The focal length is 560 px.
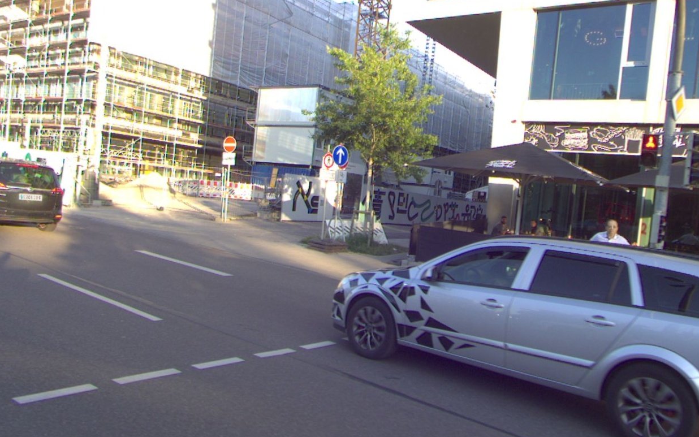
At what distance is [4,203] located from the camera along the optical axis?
12244 millimetres

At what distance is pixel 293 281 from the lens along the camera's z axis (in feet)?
35.8

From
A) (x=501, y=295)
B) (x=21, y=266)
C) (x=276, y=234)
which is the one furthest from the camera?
(x=276, y=234)

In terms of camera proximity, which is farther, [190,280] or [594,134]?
[594,134]

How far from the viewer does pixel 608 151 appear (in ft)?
56.3

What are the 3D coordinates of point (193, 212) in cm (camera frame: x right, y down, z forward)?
(-685, -27, 2493)

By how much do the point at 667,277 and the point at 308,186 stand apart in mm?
22490

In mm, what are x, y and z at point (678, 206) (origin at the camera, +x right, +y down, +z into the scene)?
(12623, -450, 20730)

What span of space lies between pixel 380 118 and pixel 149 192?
17156 millimetres

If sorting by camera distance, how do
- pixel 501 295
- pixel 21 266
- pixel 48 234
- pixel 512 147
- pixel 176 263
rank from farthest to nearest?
pixel 512 147, pixel 48 234, pixel 176 263, pixel 21 266, pixel 501 295

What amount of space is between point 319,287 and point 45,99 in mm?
41502

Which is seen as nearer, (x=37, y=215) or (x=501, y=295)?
(x=501, y=295)

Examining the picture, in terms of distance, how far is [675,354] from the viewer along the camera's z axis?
4047 mm

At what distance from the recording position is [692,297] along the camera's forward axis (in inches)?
161

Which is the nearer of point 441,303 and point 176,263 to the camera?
point 441,303

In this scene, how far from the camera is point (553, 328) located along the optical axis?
181 inches

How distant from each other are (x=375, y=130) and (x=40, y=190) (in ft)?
31.0

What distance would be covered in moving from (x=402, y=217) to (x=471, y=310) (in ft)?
97.8

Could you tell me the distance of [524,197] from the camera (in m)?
15.7

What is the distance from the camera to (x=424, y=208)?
37.4 meters

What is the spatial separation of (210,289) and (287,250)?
7086mm

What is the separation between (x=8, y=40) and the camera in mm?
52827

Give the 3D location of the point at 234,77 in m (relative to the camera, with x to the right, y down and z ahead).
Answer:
(-10.30, -12.26, 50.92)
